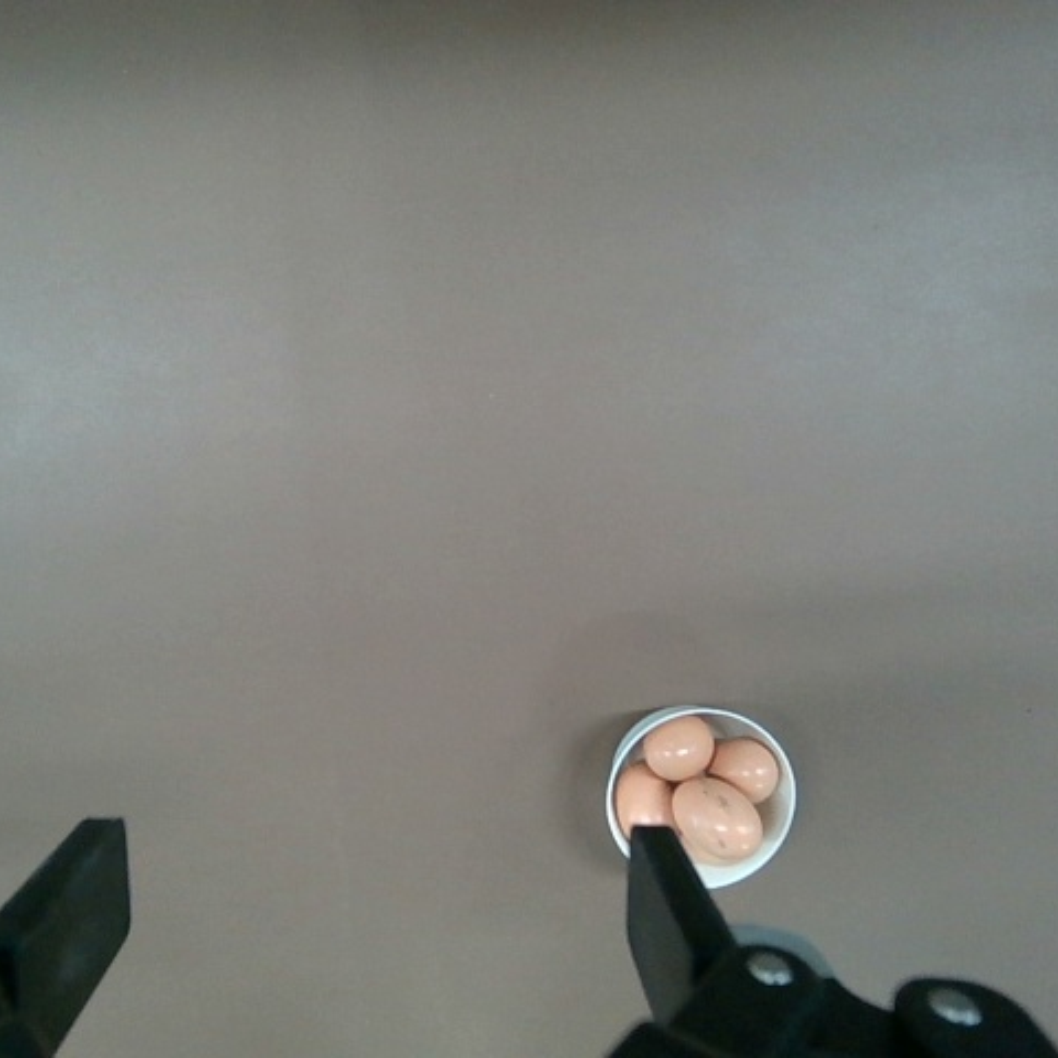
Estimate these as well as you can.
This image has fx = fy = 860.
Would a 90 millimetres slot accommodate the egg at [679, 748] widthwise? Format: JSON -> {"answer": true}
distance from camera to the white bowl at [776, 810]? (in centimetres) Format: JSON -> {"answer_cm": 55.0}
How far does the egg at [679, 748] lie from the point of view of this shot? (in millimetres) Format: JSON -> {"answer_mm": 532}
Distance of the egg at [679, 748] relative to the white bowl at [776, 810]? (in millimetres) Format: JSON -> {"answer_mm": 84}
